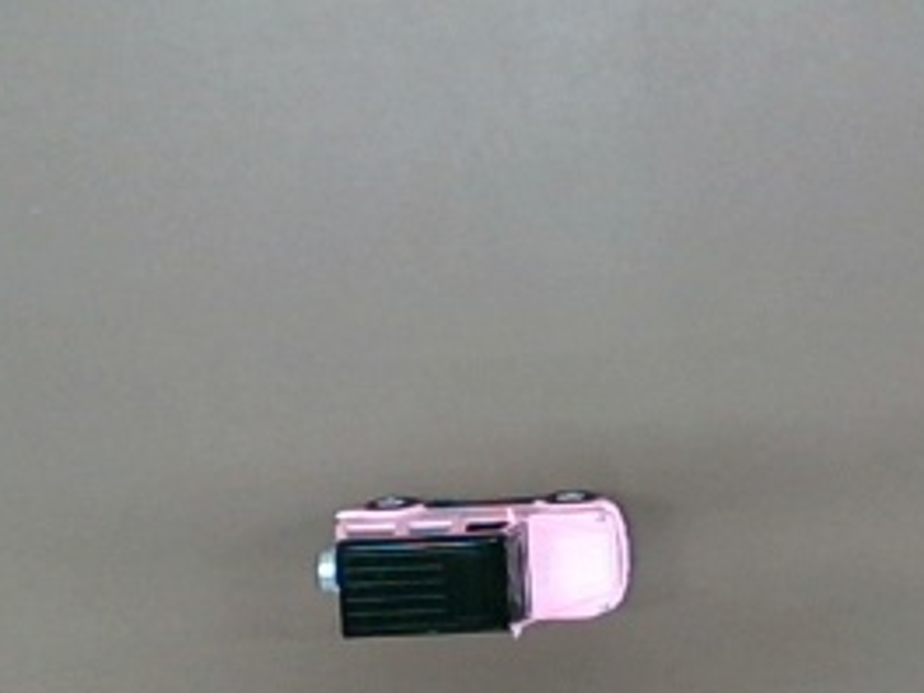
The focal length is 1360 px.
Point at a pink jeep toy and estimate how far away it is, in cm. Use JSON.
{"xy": [414, 568], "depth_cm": 56.0}
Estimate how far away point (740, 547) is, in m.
0.610
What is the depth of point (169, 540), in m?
0.611
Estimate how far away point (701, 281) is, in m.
0.597
